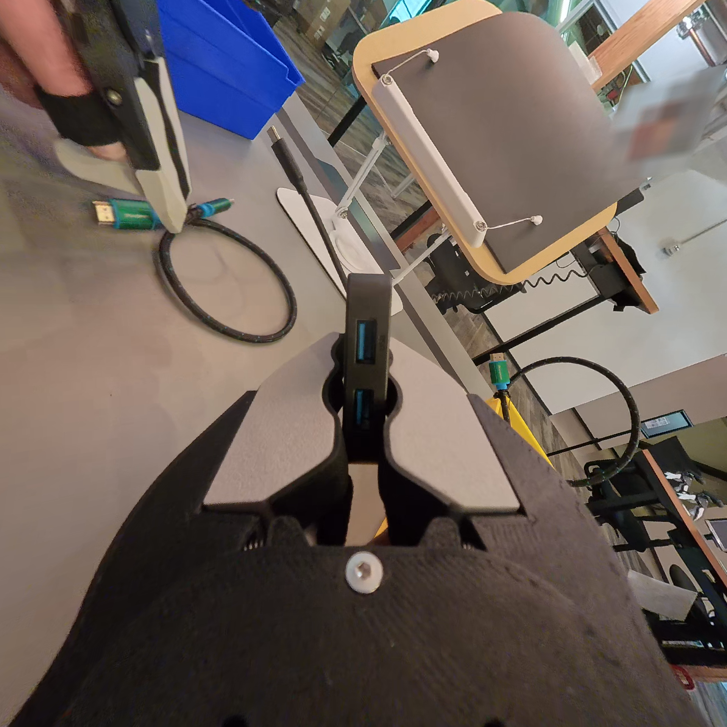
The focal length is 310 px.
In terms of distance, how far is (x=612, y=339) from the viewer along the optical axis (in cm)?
390.3

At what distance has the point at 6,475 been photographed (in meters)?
0.128

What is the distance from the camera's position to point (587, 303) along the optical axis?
1.743 m

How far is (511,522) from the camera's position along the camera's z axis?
0.199 feet

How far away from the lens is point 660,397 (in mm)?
4691

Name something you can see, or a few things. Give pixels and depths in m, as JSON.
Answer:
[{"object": "switch", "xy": [367, 354], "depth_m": 0.091}, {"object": "thin black lead", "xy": [298, 185], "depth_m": 0.195}, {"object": "blue plastic bin", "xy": [232, 66], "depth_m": 0.324}]

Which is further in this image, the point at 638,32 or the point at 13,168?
the point at 638,32

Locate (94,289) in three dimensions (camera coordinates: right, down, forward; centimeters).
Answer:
(-16.6, -4.5, 18.8)

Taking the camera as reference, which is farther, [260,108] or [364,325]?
[260,108]

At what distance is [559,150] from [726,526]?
3.435 m

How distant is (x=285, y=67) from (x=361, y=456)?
45.6 cm

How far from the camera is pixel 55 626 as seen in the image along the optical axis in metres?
0.119

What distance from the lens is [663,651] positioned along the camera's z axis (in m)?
2.202

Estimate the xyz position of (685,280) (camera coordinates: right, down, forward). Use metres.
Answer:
(3.654, -0.944, 3.465)

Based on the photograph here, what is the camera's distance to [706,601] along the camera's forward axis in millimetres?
2471

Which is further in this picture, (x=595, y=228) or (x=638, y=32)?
(x=638, y=32)

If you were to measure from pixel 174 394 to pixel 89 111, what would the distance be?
155mm

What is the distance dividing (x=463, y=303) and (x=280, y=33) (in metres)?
4.229
